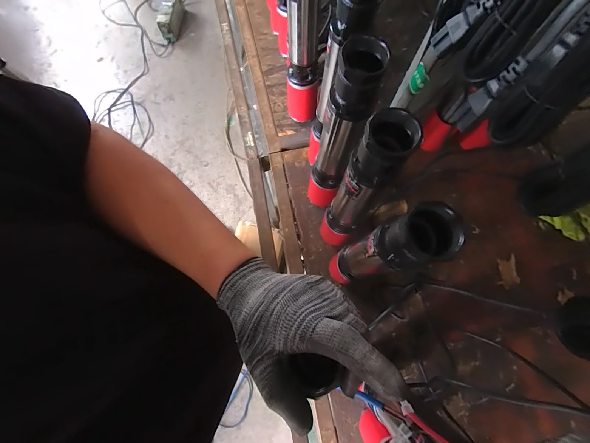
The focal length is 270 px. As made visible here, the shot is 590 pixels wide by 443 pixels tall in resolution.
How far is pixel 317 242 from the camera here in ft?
2.242

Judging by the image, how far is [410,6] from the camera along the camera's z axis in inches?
35.65

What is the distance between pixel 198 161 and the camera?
1595 millimetres

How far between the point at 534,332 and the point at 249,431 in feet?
4.128

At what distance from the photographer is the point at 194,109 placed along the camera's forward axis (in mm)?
1664

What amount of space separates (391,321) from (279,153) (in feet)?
1.710

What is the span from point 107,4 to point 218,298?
8.221ft

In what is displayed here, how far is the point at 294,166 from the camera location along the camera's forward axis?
2.397 ft

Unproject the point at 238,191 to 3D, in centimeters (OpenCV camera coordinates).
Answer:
(-32.5, -17.4, 154.3)

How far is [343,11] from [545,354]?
0.806 meters

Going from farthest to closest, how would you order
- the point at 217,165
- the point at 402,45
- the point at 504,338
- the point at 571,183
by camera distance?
the point at 217,165 > the point at 402,45 > the point at 504,338 > the point at 571,183

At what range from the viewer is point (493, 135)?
1.217 ft

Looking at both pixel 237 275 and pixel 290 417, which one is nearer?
pixel 290 417

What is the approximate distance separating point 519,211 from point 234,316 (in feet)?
2.594

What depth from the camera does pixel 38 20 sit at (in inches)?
73.31

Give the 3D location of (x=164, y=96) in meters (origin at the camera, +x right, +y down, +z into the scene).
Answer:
(-0.833, -0.792, 1.694)

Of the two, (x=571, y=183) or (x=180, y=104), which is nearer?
(x=571, y=183)

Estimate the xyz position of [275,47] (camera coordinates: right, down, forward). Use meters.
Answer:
(-0.062, -0.542, 0.827)

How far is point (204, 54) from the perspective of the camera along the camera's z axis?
1738 millimetres

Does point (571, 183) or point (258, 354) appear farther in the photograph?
point (571, 183)

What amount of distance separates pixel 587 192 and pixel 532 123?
104mm

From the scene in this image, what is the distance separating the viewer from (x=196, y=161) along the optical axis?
159.4 centimetres

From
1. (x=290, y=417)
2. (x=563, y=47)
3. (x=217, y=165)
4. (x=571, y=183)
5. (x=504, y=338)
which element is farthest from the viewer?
(x=217, y=165)
